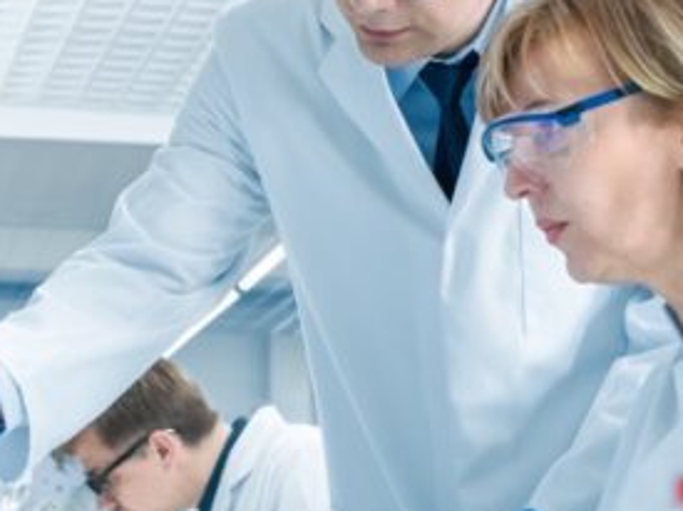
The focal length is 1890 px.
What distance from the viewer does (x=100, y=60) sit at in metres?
5.80

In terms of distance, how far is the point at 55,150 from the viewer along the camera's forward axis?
6.55 metres

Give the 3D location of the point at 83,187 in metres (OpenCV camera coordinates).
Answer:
(-0.97, -0.26, 7.04)

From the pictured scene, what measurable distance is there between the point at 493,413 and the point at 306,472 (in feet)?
5.88

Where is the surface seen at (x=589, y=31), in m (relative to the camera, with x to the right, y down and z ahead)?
(0.21, -0.19, 1.64)

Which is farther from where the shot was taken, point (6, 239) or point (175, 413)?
point (6, 239)

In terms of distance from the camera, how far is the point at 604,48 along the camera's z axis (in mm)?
1625

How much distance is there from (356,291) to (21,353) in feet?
1.27

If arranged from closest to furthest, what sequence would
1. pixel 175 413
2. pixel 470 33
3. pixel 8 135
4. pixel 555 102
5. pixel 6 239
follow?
pixel 555 102, pixel 470 33, pixel 175 413, pixel 8 135, pixel 6 239

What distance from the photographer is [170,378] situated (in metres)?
3.78

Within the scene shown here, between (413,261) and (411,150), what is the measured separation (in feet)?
0.40

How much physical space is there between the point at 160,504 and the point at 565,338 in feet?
6.35

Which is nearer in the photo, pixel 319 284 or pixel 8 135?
pixel 319 284

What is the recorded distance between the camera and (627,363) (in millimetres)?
1918

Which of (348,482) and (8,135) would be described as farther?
(8,135)

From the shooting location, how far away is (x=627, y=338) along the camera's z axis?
2.03 meters

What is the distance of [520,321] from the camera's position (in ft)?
6.60

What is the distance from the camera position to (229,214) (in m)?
2.30

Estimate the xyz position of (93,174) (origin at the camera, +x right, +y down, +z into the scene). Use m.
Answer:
(-0.91, -0.30, 6.86)

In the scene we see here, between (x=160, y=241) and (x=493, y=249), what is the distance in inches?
17.4

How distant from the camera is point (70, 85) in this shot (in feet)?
19.8

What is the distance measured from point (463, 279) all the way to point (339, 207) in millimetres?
195

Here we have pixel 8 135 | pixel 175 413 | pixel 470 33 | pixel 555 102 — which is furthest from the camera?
pixel 8 135
